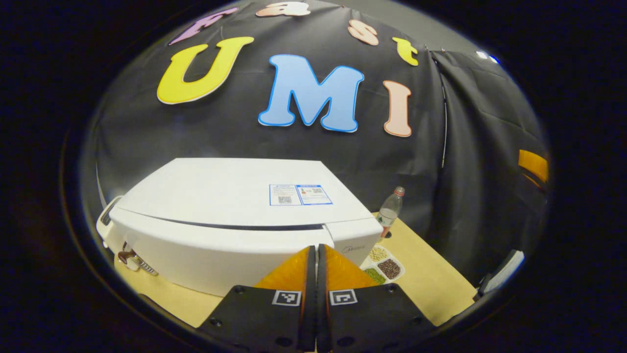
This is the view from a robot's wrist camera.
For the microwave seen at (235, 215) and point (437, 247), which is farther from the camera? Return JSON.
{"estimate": "point (437, 247)"}
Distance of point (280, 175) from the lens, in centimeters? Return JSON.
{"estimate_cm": 28.8}
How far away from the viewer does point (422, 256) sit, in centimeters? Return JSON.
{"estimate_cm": 39.6}
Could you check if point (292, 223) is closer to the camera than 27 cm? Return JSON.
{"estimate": true}
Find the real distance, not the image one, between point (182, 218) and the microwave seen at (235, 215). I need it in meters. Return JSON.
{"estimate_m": 0.069}
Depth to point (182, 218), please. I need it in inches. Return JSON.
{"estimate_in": 5.1}
